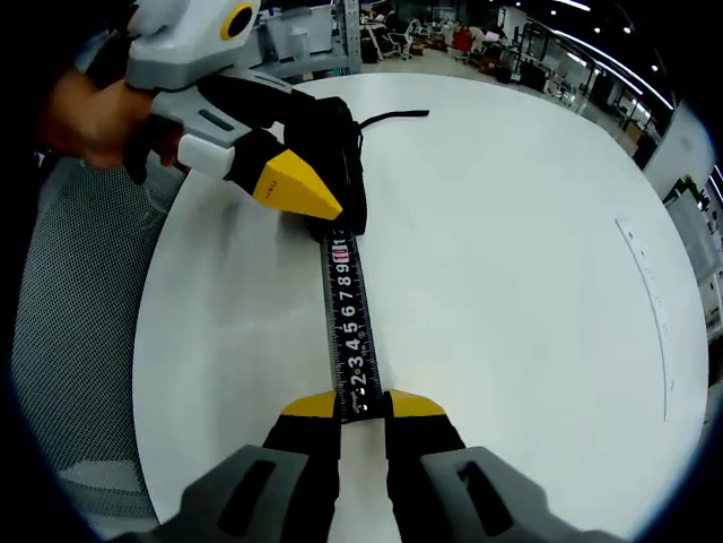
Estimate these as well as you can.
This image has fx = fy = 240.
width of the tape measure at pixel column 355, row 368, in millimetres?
23 mm
